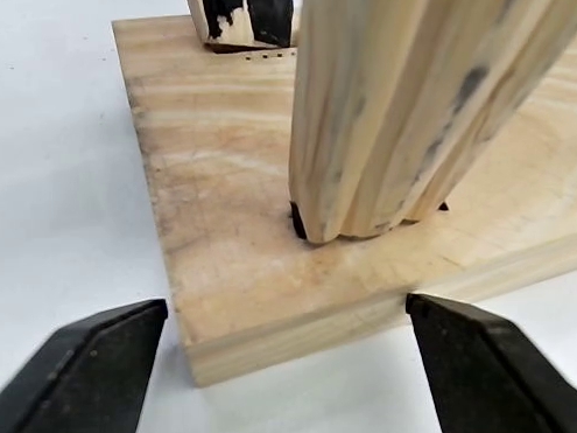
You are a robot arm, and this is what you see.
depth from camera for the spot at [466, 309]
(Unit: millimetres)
around 74 millimetres

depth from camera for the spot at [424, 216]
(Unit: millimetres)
around 105 millimetres

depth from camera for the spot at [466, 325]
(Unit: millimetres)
around 68 millimetres

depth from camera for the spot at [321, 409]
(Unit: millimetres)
around 99 millimetres

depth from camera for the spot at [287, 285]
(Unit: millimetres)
around 93 millimetres

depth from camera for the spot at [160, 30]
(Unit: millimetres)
around 178 millimetres

